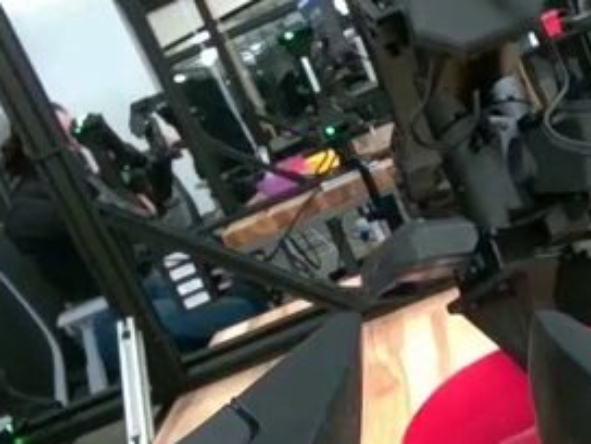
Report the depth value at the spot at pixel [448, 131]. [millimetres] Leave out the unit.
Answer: 340
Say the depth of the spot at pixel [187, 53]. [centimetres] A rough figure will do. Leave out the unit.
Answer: 336
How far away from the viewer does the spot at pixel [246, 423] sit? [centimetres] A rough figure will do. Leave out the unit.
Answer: 7
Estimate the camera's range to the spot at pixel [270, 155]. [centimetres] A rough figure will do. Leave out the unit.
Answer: 243
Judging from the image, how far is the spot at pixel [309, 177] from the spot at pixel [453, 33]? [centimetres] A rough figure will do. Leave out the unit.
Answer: 169
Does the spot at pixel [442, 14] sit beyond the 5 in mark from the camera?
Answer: yes
